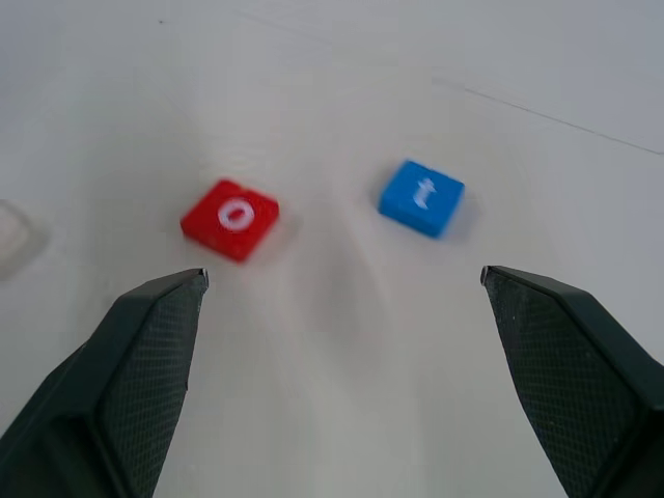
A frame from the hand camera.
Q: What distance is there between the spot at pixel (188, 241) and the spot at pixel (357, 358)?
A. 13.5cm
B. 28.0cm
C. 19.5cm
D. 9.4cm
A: D
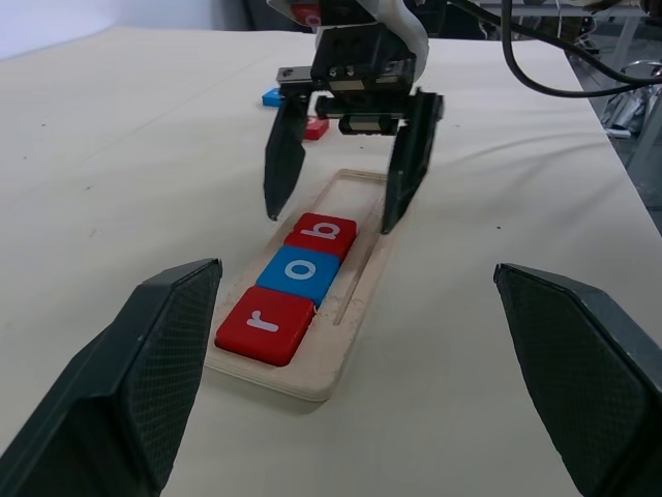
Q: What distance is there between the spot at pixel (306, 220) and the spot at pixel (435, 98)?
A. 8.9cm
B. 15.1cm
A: A
